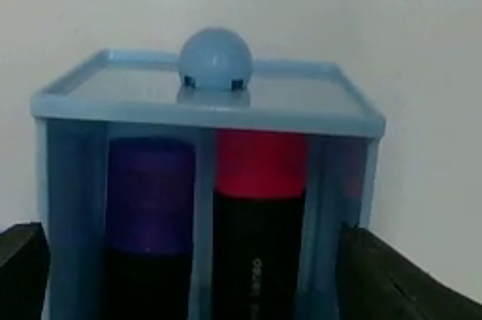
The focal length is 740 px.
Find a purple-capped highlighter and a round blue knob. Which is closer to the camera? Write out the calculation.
Purple-capped highlighter: at (149, 170), depth ≈ 21.3 cm
Round blue knob: at (217, 59), depth ≈ 18.5 cm
Comparison: 18.5 < 21.3
Closer: round blue knob
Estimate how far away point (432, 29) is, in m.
0.297
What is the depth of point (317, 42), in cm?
30.0
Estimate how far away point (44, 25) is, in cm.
30.0
